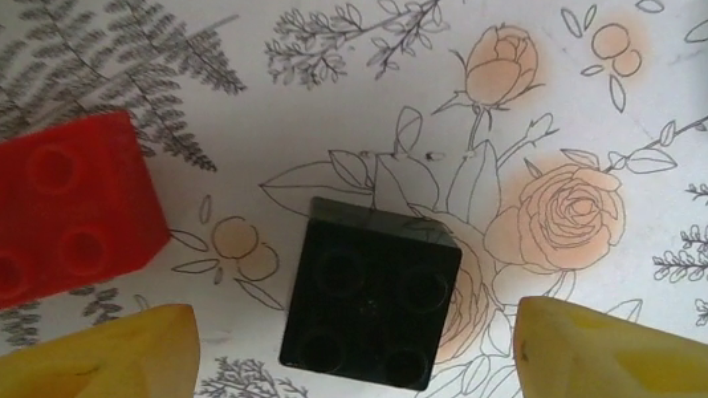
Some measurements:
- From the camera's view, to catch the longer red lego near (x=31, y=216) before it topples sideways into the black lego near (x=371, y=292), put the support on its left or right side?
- Right.
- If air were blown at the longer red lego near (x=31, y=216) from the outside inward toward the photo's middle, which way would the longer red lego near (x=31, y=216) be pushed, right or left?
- Right.
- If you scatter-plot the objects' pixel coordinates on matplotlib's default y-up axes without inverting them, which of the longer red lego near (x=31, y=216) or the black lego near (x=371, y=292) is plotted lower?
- The longer red lego.
